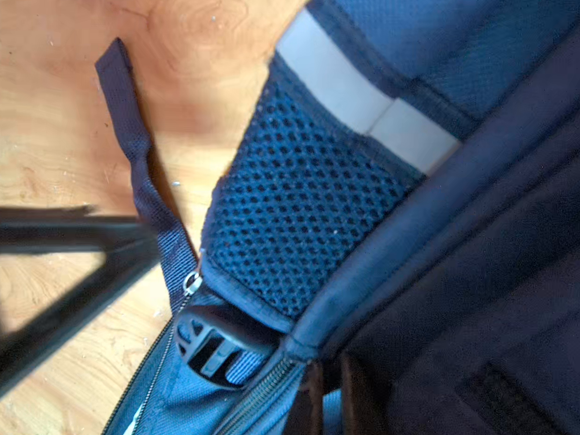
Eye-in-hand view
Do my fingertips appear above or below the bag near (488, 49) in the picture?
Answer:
below
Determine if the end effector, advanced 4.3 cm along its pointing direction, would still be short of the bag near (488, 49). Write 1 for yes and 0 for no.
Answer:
0
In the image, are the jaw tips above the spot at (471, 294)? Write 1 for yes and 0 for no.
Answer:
0
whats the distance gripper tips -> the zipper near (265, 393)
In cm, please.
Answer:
2.5 cm
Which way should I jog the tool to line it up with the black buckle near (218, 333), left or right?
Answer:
left
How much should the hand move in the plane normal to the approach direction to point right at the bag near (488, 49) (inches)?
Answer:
1.5 in to the right and 3.3 in up
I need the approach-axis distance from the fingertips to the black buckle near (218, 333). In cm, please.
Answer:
0.9 cm
